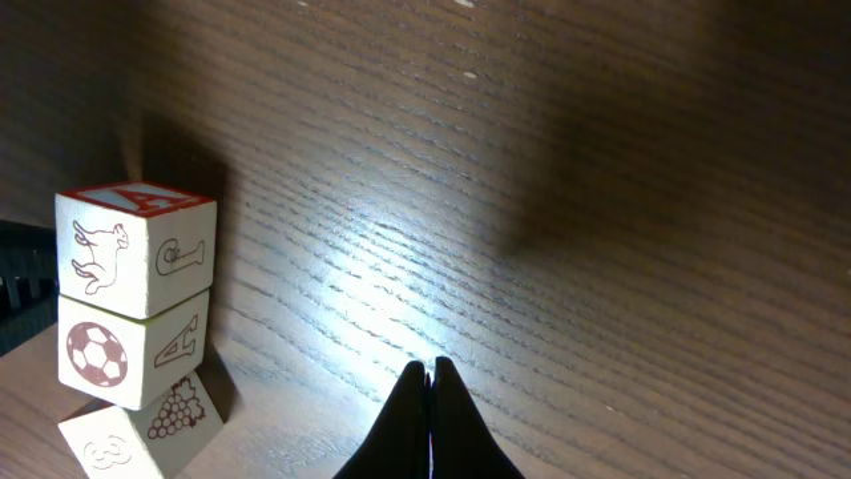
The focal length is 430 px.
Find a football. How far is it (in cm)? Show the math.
Pixel: (96, 351)
Edge pixels: (71, 328), (122, 379)
Apparent size = sqrt((122 - 71)^2 + (379 - 328)^2) = 72 px
Real size: about 2.0 cm
Distance = focal length * real size / apparent size = 430 * 2.0 / 72 = 11.9 cm
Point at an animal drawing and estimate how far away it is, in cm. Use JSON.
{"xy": [104, 241], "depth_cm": 11.3}
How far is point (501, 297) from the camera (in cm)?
12.6
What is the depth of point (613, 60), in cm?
10.5
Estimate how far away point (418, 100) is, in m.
0.117
